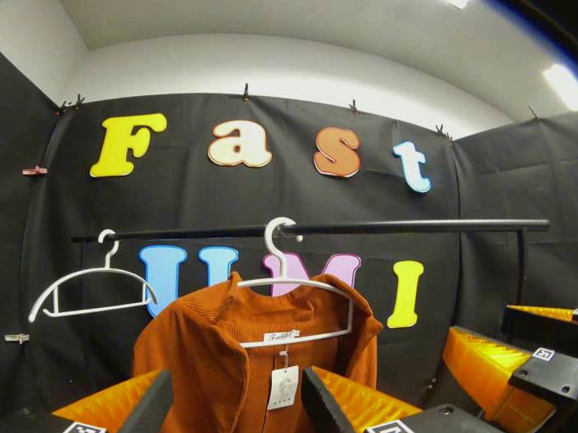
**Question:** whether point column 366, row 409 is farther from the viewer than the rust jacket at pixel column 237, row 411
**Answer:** no

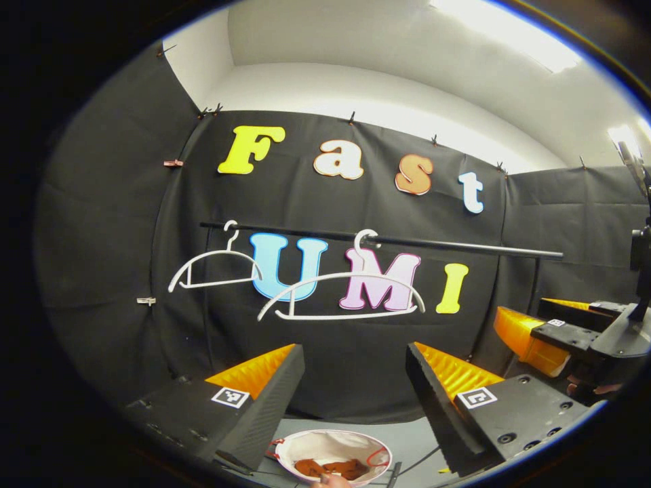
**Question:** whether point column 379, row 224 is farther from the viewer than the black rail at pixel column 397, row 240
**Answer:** yes

